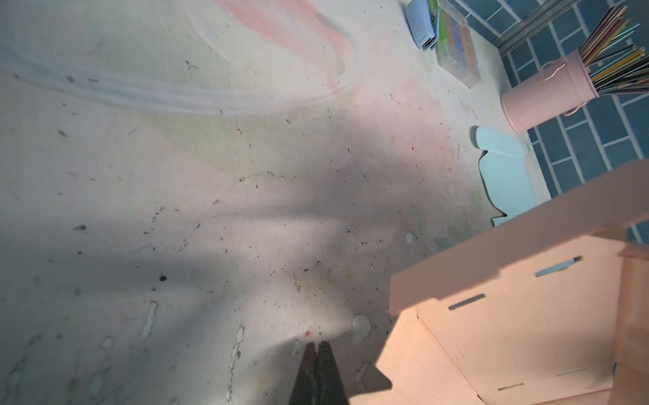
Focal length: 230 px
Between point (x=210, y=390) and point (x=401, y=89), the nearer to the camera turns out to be point (x=210, y=390).
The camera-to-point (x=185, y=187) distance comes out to thirteen centimetres.
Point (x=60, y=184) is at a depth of eleven centimetres.
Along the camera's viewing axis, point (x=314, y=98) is twenty-one centimetres out.
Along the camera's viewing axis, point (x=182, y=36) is sixteen centimetres out.
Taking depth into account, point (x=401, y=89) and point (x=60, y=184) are thirty-three centimetres apart.
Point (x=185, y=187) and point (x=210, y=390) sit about ten centimetres from each other.
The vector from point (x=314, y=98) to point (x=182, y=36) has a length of ten centimetres.
